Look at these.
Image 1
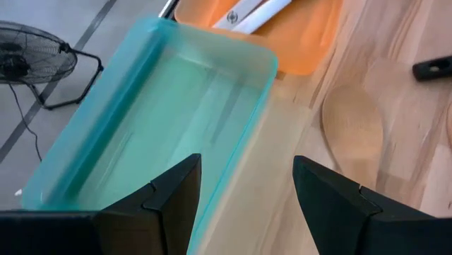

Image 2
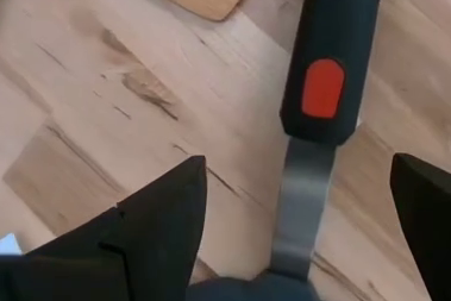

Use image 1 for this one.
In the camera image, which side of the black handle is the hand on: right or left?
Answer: left
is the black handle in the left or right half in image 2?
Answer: right
